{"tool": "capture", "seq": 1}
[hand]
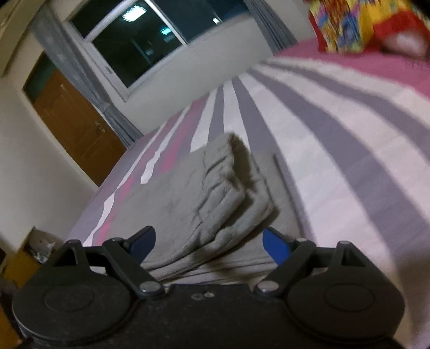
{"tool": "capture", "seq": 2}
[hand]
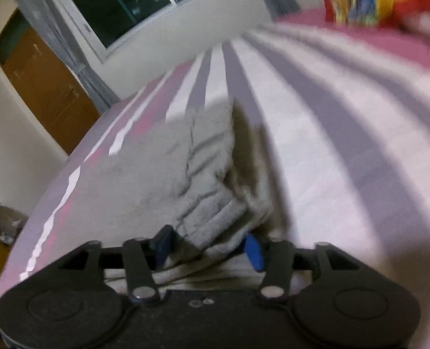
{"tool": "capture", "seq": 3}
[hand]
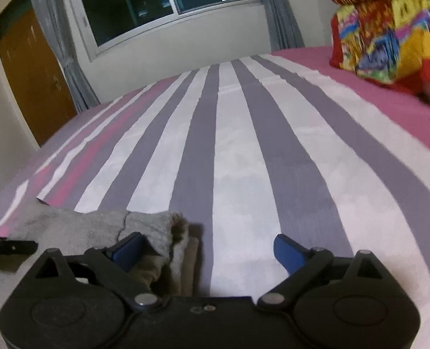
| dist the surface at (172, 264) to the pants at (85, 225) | 0.1m |
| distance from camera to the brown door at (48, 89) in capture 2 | 1.7m |
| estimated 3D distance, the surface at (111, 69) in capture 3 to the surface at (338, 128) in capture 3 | 2.0m |
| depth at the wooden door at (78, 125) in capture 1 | 2.0m |
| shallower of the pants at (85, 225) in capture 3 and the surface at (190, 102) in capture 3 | The pants at (85, 225) in capture 3 |
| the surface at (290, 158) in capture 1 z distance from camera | 0.3m |
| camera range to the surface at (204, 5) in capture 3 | 1.4m |
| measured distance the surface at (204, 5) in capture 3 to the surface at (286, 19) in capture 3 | 0.7m |
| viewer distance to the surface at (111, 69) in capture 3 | 1.6m |
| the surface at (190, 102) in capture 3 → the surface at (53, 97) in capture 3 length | 2.1m |
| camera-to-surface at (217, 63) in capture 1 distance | 1.7m |
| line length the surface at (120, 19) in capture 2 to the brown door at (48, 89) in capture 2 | 1.1m |
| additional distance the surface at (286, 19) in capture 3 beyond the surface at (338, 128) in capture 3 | 1.1m |
